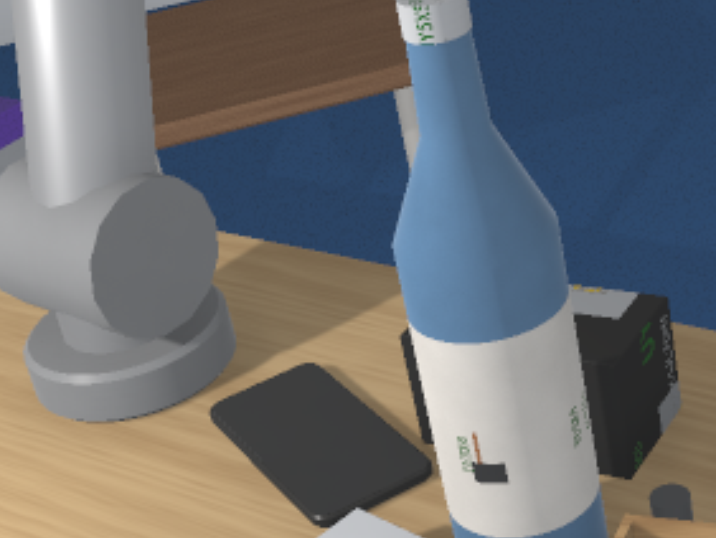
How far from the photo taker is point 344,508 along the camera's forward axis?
3.047 ft

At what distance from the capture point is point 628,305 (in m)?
0.93

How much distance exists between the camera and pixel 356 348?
1088 millimetres

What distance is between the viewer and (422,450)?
0.98 m

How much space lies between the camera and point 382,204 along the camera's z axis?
2830mm

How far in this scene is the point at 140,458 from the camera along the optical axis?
1.03 m
